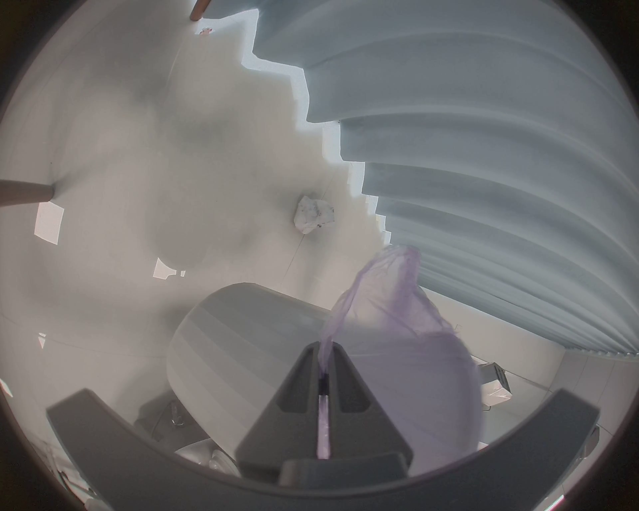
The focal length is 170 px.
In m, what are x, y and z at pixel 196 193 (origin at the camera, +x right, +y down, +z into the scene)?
(-0.245, -0.126, 0.290)

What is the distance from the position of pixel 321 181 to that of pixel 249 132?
0.894ft

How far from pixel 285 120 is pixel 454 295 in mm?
2319

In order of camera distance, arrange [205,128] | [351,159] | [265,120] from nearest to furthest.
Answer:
1. [205,128]
2. [265,120]
3. [351,159]

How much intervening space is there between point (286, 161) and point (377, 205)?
537 millimetres

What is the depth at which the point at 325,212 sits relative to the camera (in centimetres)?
47.3

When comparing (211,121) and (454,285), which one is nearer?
(211,121)

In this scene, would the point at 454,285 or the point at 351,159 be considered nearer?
the point at 351,159

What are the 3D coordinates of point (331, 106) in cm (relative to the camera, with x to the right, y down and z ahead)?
(2.8, -34.5, 32.0)

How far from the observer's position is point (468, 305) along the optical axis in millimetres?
1761

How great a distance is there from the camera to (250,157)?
34.9 centimetres

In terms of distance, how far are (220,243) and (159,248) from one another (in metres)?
0.132

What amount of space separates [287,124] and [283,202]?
0.213 meters

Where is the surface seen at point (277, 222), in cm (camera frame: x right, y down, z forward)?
(-11.7, -9.5, 47.1)

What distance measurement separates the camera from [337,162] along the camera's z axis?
539 millimetres

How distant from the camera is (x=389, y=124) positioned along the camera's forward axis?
34.6 cm

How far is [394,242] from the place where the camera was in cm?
115.2

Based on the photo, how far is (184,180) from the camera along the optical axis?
26.4cm

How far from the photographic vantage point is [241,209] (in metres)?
0.379

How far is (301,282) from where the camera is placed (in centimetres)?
62.2

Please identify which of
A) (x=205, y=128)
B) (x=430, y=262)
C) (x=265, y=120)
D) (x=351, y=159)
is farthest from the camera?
(x=430, y=262)

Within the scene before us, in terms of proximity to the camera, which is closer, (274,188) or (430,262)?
(274,188)

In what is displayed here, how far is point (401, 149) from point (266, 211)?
14.93 inches
